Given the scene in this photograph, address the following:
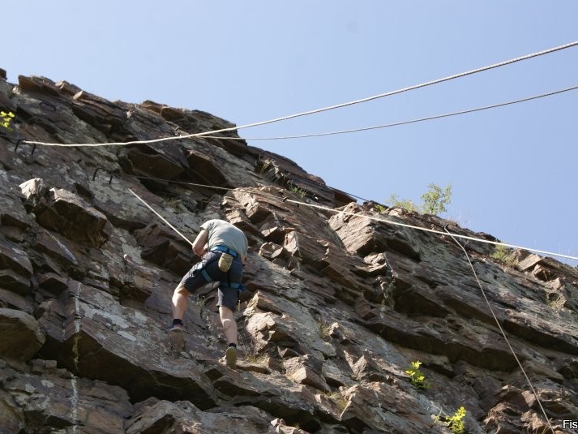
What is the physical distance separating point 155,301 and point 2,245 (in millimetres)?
2210

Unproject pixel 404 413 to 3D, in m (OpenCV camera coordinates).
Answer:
(1.45, 2.46, 11.47)

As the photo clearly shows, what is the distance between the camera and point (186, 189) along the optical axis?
1569 centimetres

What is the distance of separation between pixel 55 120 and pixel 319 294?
5082 millimetres

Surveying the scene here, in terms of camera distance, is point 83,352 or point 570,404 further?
point 570,404

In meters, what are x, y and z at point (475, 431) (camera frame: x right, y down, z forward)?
(2.49, 2.87, 12.20)

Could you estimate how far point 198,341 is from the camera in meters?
10.9

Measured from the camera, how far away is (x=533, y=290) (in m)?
17.5

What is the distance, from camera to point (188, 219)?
14.4m

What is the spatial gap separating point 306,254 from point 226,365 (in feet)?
13.6

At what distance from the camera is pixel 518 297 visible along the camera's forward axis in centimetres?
1669

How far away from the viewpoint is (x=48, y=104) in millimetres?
14919

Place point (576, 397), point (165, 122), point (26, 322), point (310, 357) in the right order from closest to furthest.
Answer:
point (26, 322), point (310, 357), point (576, 397), point (165, 122)

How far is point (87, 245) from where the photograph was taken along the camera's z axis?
11.3 metres

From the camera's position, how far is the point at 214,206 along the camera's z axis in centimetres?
1526

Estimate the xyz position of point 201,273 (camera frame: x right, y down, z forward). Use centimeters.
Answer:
(-106, 69, 1107)

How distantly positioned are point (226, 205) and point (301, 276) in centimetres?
224

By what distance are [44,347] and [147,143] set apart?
7.03 m

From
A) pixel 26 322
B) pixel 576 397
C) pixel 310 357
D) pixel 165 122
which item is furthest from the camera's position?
pixel 165 122

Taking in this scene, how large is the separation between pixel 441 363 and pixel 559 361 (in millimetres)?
2527

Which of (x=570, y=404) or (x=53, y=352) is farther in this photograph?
(x=570, y=404)

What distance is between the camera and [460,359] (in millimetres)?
13992

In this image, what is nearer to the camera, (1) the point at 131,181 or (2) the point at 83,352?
(2) the point at 83,352
